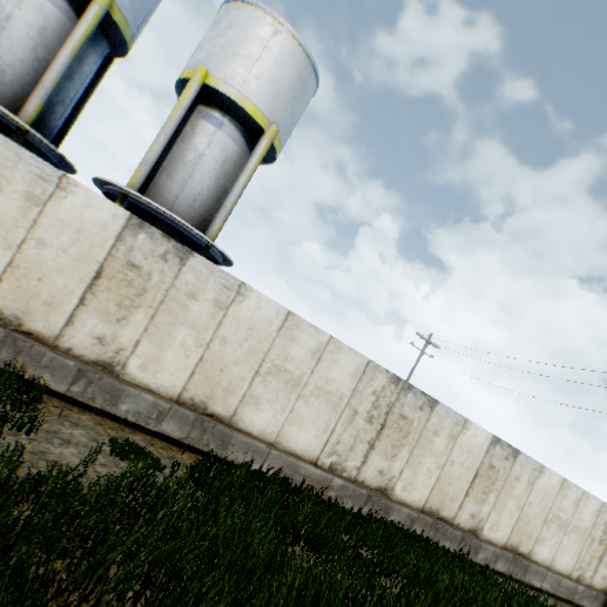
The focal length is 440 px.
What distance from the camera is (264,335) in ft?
32.8

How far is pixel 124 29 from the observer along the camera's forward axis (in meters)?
15.6

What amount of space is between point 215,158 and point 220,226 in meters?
2.22

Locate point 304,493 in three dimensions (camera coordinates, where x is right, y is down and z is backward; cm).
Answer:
(4, 411, -906)

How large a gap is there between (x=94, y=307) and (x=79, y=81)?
10062mm

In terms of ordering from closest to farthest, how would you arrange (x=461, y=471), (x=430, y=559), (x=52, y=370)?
(x=52, y=370) < (x=430, y=559) < (x=461, y=471)

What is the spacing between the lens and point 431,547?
34.2ft

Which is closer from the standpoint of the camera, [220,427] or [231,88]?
[220,427]

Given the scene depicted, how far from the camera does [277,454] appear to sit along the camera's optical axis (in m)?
10.1

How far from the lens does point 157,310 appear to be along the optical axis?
30.5ft

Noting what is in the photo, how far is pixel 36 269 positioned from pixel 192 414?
3.95m

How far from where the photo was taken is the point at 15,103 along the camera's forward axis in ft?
46.7

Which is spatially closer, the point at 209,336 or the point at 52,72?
the point at 209,336

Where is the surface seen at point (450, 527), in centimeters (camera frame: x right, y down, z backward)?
(429, 655, -1177)

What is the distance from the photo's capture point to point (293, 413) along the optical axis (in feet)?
33.6

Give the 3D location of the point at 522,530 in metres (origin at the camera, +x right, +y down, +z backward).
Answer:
(7.02, 7.30, -12.74)

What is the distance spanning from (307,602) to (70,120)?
700 inches

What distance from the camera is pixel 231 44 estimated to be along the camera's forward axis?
51.8 feet

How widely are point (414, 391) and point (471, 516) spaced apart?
4.53 metres

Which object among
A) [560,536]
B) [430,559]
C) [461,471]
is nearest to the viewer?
[430,559]

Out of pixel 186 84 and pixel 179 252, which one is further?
pixel 186 84

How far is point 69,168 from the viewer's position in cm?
1633

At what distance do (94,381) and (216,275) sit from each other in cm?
318
